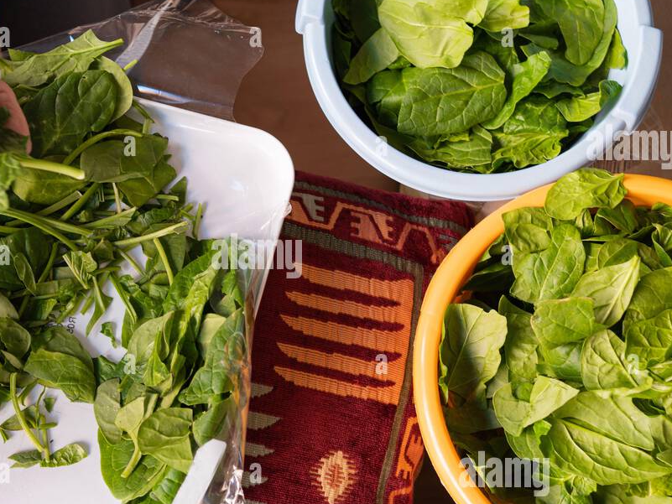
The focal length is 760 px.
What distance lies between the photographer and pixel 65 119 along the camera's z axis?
663 mm

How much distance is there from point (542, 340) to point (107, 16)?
0.73 meters

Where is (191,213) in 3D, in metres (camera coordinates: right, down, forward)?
(-0.14, -0.04, 0.72)

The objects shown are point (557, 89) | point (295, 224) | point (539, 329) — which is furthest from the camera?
point (295, 224)

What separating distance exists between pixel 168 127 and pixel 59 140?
11cm

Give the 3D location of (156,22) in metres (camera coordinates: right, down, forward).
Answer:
(-0.20, -0.26, 0.84)

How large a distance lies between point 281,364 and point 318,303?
0.08 metres

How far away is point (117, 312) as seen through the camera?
69 centimetres

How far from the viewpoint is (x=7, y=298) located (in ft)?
2.12

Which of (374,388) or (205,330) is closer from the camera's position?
(205,330)

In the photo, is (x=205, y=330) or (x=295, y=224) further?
(x=295, y=224)

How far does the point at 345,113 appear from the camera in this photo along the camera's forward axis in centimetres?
68

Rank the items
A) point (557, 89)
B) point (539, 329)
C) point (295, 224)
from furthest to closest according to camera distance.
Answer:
point (295, 224), point (557, 89), point (539, 329)

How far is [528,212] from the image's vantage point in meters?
0.64

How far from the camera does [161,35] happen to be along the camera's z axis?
845 millimetres

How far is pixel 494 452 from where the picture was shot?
657 mm

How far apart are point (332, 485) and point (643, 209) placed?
1.31ft

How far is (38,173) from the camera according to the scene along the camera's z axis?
0.62m

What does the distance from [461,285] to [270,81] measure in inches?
28.7

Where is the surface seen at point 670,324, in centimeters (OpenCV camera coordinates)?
(24, 5, 57)

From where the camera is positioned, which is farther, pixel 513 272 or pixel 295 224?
pixel 295 224

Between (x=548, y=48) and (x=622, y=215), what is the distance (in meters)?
0.18

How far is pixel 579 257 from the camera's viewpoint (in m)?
0.62
